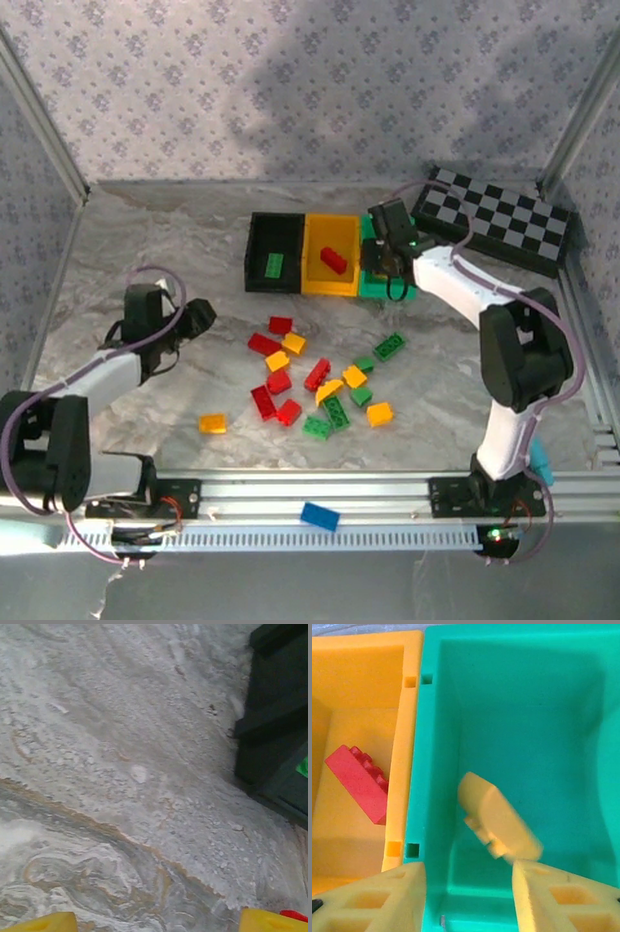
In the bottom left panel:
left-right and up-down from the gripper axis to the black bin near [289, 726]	Right by 79 mm / up by 39 mm.
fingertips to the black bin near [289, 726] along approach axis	118 mm.
